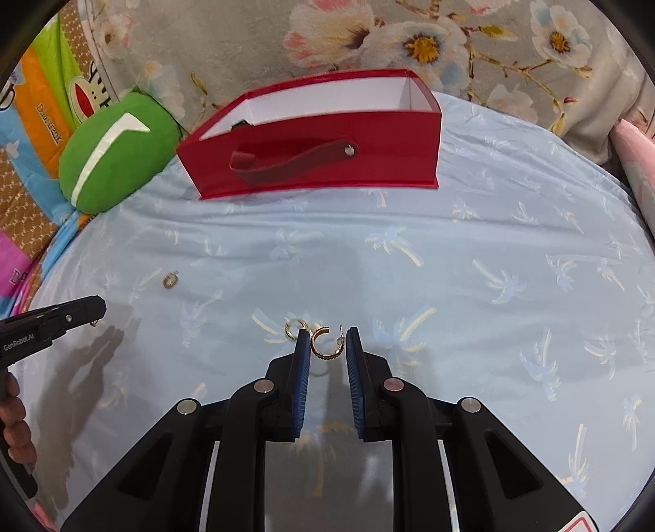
The spot at (378,221) is how far from the camera? Use a full sentence. The camera is separated from the spot at (378,221) by 23.2 cm.
So how far is the spot at (498,152) from the spot at (295,147)? Use a full sentence. The 3D distance between the spot at (498,152) and the spot at (295,147) comes to 31.7 cm.
Now determine: the spot at (373,238) or the spot at (498,152), which is farther from the camera? Use a full sentence. Comparing the spot at (498,152) and the spot at (373,238), the more distant object is the spot at (498,152).
Tell me how far into the scene the spot at (441,392) sits, measured from the camera. Use a full sentence. The estimated depth of the spot at (441,392) from the camera is 12.6 cm.
Am I right that the spot at (373,289) is closer to the camera than the spot at (139,120), or not? Write 1 for yes and 0 for no. 1
What is the distance between the camera and the spot at (295,147)? Use a full sentence. The spot at (295,147) appears at a camera distance of 24.9 cm.
Kindly provide the distance between the spot at (373,289) and the spot at (139,120). Use a full sentence. The distance from the spot at (373,289) to the spot at (139,120) is 65.5 cm.
